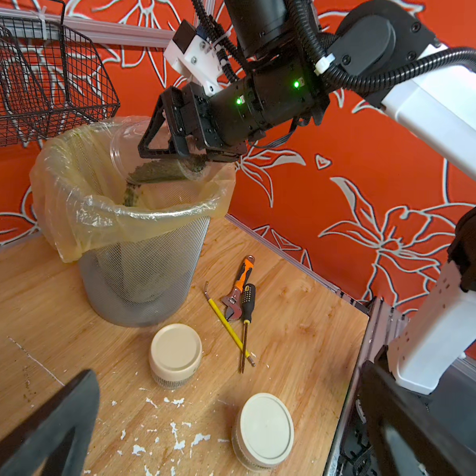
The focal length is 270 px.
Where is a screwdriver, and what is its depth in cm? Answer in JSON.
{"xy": [248, 293], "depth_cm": 61.8}
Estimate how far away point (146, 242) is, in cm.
36.8
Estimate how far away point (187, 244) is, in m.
0.425
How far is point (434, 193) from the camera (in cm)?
58.3
